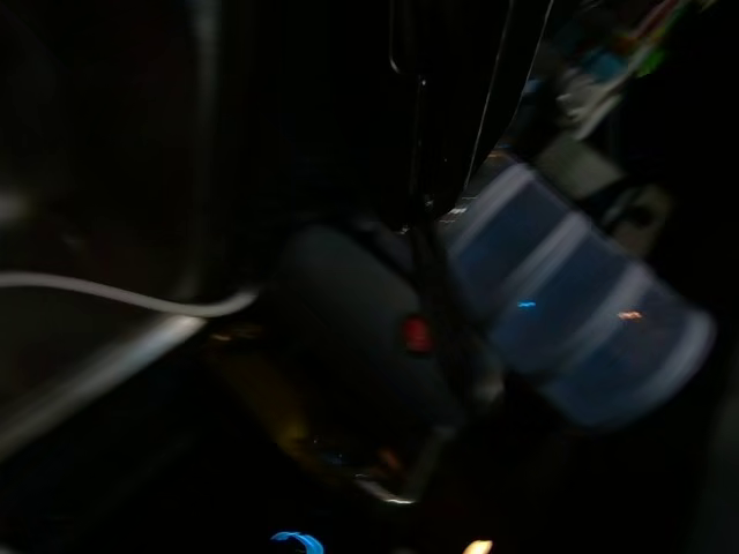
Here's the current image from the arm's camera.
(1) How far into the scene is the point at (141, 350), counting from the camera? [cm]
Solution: 43
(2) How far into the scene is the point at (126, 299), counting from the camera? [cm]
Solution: 42
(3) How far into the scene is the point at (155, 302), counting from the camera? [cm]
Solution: 42
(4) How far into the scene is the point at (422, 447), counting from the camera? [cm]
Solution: 42
